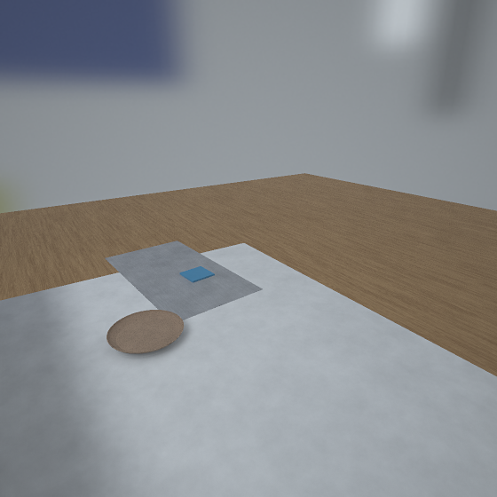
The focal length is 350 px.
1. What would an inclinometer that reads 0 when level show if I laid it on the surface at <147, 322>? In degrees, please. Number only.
1
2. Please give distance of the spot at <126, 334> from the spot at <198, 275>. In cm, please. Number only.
33
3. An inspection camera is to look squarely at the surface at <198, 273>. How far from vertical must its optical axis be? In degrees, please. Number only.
1
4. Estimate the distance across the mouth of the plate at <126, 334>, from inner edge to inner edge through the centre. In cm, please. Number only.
17
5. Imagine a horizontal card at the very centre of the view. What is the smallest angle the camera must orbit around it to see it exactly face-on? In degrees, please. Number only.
69
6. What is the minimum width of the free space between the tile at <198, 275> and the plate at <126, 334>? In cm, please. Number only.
19
